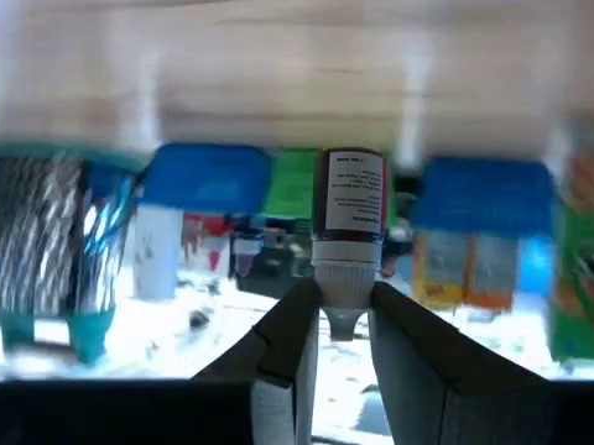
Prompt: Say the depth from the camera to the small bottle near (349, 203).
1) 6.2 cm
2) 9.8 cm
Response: 2)

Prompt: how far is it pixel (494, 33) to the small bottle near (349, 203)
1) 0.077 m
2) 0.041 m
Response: 1)

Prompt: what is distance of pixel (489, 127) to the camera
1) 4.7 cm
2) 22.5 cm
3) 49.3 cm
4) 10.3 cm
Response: 2)

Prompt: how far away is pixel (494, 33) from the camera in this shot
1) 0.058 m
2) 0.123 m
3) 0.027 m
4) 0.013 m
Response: 2)

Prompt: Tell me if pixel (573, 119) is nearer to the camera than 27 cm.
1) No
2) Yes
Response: 2)

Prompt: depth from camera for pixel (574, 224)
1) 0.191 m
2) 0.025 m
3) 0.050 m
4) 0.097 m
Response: 1)

